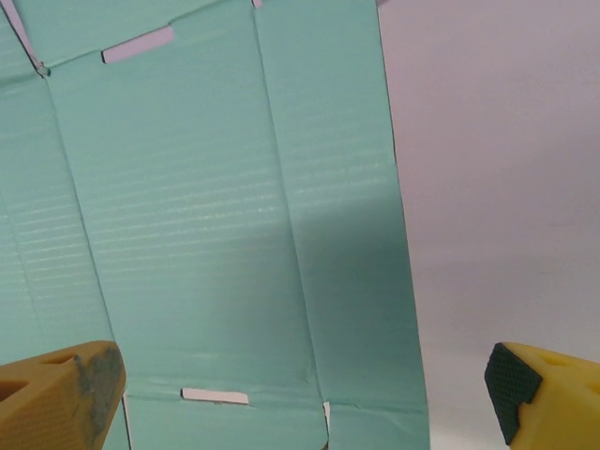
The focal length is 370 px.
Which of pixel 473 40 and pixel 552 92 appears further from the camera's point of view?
pixel 473 40

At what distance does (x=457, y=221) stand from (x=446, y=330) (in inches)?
3.36

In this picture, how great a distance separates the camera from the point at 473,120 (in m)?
0.32

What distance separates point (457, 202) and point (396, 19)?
0.28m

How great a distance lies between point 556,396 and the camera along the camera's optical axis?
6.9 centimetres

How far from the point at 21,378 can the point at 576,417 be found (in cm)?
10.7

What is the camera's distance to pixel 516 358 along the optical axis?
0.270 feet

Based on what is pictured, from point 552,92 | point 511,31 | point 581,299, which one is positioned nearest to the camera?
point 581,299

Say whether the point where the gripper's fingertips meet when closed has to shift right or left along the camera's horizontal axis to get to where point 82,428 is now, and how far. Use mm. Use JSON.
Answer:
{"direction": "left", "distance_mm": 50}

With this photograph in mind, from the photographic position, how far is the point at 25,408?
0.07 m

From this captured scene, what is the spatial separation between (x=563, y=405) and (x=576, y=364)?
0.051 feet

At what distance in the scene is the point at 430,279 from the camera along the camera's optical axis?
28.8 centimetres

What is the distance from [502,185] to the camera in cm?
27.5

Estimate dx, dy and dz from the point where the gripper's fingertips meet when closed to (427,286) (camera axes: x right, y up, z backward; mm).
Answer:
(97, -13, -194)

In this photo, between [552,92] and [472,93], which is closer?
[552,92]

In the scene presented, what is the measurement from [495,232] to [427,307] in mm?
74

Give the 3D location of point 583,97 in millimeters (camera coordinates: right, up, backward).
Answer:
(199, 89, -256)

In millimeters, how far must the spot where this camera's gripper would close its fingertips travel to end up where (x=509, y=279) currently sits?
206

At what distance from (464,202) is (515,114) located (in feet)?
0.27

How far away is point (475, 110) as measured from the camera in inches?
12.51

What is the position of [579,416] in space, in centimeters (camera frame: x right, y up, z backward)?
(4.9, -3.4, -6.4)

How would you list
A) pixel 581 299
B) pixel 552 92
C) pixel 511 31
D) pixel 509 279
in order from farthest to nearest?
pixel 511 31 > pixel 552 92 > pixel 509 279 > pixel 581 299

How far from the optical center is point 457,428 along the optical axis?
23.4 centimetres

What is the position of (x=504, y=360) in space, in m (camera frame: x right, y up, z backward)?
(0.049, -0.033, -0.087)

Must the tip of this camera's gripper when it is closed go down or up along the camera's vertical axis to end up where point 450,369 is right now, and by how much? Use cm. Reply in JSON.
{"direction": "down", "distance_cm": 6.5}

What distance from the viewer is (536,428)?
76 millimetres
